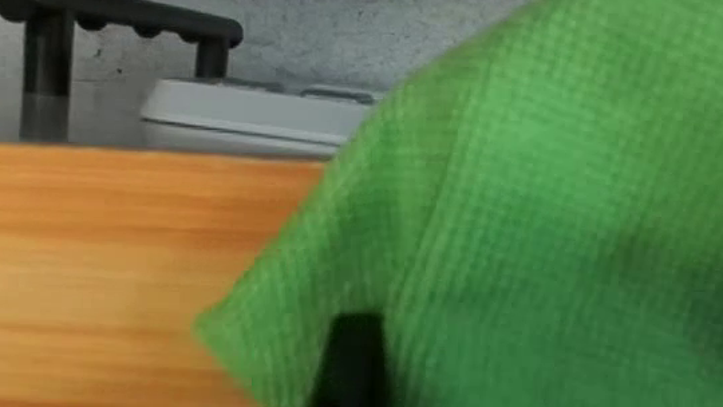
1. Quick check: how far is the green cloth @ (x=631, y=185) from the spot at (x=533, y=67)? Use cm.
2.3 centimeters
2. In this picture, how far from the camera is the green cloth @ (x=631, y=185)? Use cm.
14.3 centimeters
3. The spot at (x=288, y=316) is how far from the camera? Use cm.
15.9 centimeters
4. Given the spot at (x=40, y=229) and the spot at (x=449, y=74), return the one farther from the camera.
The spot at (x=40, y=229)
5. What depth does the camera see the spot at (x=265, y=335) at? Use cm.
16.0 centimeters
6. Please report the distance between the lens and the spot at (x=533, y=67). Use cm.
14.1 centimeters
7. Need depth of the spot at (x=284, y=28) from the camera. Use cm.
82.2 centimeters
